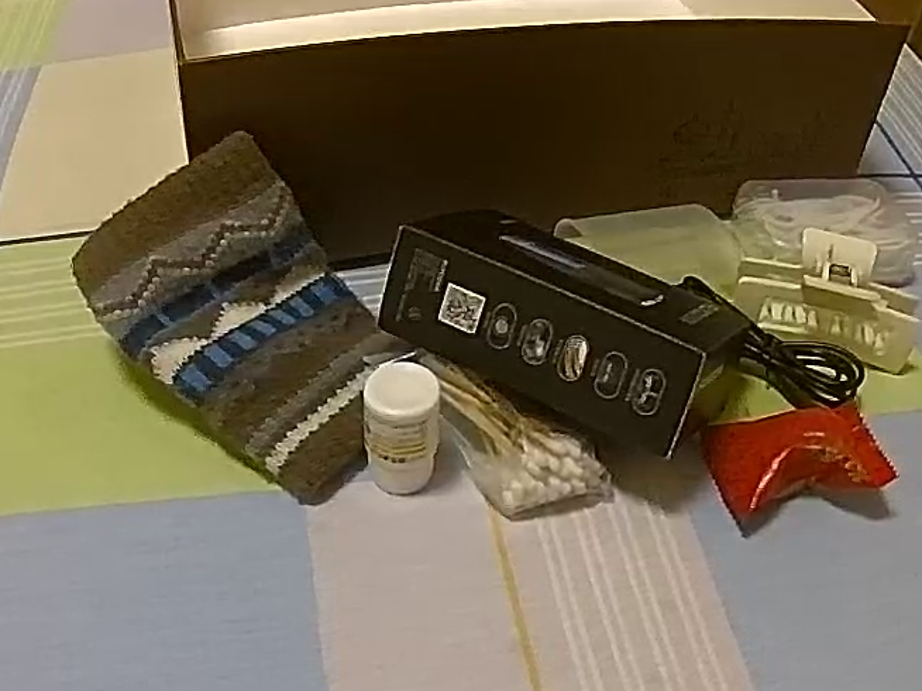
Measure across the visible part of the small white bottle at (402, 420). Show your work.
True size ≈ 5.0 cm
Opposite edges: (399, 359), (406, 496)
Size in pixels = √((406 − 399)² + (496 − 359)²) = 137 px
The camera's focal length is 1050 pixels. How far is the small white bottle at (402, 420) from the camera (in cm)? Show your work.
Depth = focal length × true size ÷ size in pixels = 1050 × 5.0 ÷ 137 = 38.3 cm
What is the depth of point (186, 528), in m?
0.374
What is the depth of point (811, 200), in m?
0.513
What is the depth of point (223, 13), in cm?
57.8
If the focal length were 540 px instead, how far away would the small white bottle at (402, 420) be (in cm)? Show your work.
Depth = focal length × true size ÷ size in pixels = 540 × 5.0 ÷ 137 = 19.7 cm
